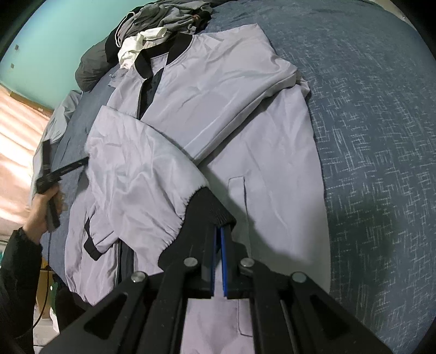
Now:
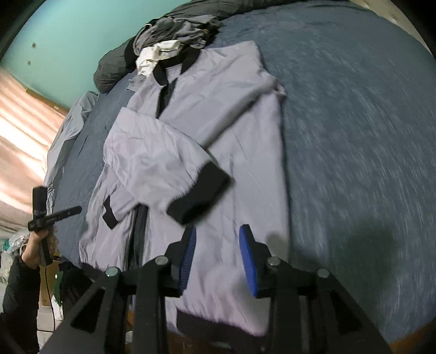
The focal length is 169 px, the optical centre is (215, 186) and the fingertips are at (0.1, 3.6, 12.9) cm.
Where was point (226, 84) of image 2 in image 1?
[228, 73]
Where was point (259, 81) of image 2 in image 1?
[274, 71]
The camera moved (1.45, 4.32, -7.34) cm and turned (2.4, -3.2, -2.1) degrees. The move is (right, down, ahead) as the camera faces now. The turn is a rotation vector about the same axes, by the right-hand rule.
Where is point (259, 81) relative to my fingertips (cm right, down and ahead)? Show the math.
Match in image 1: (274, 71)
Lens distortion: too large to triangulate
Estimated depth ≈ 23.3 cm
Right of the camera ≈ 7.2 cm
Down from the camera ≈ -17.4 cm
From the fingertips = (right, down, depth) - fingertips = (7.2, -17.4, 23.3) - (0.1, 3.6, 12.9) = (7.1, -21.0, 10.4) cm
Between the fingers? no
